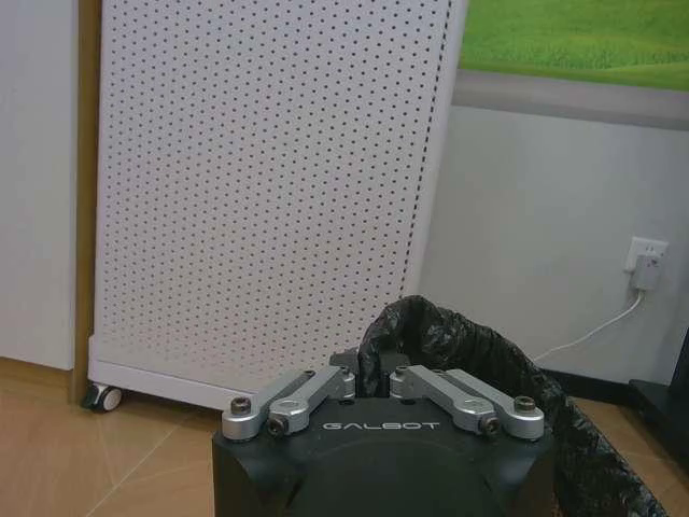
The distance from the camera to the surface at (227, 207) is 66.9cm.
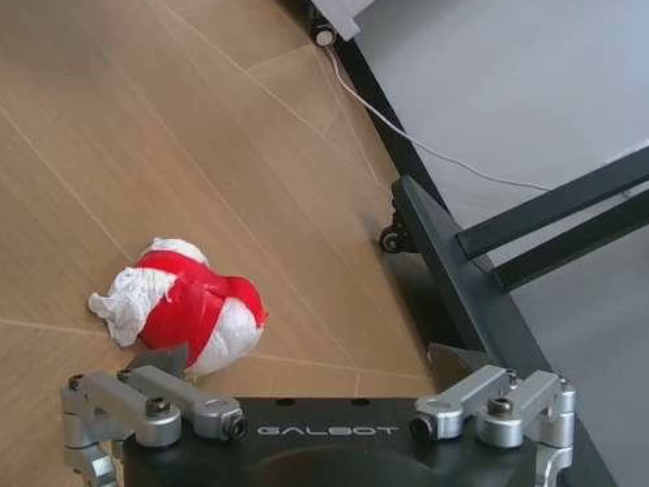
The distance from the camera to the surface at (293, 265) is 48.3cm.
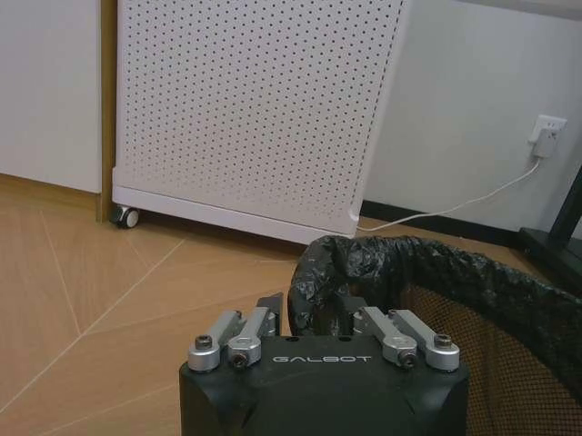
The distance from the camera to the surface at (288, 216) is 78.4cm.
